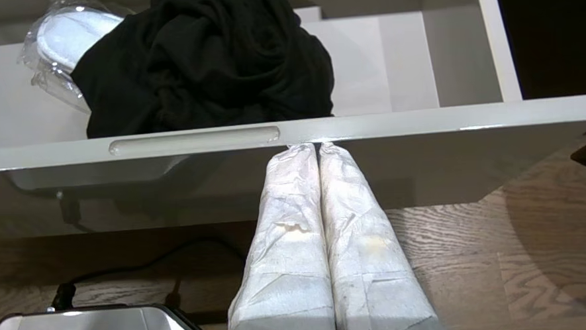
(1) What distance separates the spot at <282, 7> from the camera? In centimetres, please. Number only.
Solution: 45.8
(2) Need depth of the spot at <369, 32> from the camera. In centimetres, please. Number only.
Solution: 57.6
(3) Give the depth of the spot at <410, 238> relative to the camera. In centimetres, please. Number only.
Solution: 87.2
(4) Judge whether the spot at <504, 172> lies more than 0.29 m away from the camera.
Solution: Yes.
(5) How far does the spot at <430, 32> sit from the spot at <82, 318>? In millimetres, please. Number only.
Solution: 622
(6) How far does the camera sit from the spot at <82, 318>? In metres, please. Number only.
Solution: 0.605
